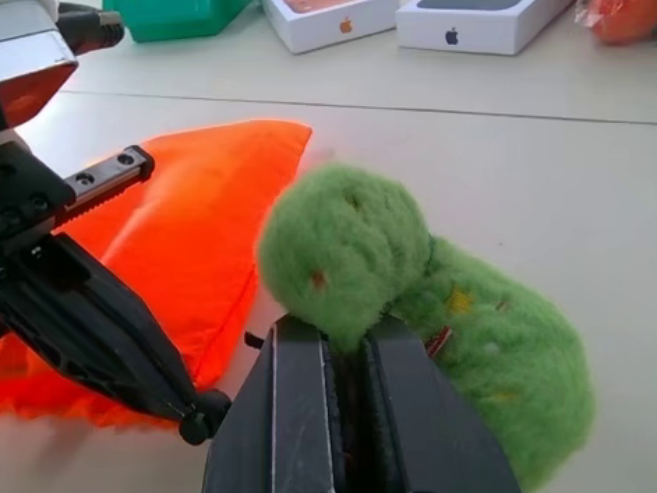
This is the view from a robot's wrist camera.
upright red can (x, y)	can't see any upright red can
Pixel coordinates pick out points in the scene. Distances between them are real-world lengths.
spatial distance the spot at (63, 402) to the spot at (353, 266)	156 mm
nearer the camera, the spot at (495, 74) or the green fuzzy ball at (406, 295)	the green fuzzy ball at (406, 295)
